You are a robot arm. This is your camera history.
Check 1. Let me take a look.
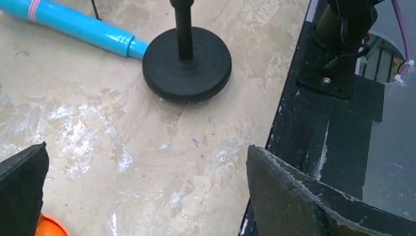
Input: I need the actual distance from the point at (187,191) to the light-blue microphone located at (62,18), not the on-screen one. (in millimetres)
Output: approximately 276 millimeters
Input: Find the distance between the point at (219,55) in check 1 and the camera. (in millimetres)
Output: approximately 457 millimeters
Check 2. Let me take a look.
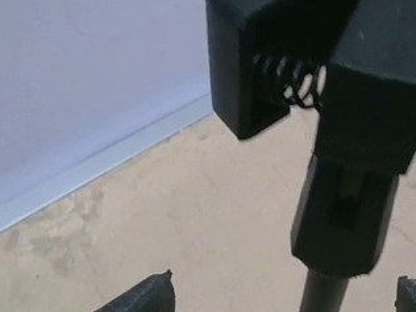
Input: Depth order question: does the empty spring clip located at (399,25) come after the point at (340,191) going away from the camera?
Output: no
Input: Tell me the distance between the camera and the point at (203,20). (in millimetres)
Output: approximately 492 millimeters
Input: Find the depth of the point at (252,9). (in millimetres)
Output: approximately 78 millimeters
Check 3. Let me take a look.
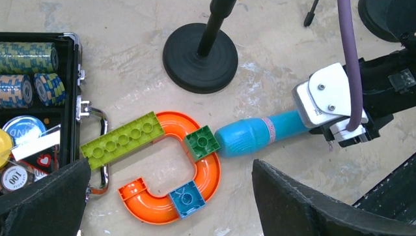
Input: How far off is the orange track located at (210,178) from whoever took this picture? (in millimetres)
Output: approximately 349 millimeters
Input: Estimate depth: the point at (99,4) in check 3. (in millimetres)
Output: approximately 402 millimeters
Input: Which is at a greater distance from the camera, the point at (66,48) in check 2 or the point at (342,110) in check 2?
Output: the point at (66,48) in check 2
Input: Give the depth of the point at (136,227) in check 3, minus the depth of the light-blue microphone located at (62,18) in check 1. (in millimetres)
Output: -134 millimeters
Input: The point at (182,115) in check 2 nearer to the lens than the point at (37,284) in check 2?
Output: no
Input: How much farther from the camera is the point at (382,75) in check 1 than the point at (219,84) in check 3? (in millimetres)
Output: 131 millimeters
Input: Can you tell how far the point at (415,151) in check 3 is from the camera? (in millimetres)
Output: approximately 449 millimeters
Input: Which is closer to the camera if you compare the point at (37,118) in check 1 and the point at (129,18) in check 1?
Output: the point at (37,118) in check 1
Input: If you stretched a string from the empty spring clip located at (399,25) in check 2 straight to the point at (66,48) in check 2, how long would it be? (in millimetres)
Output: approximately 361 millimeters
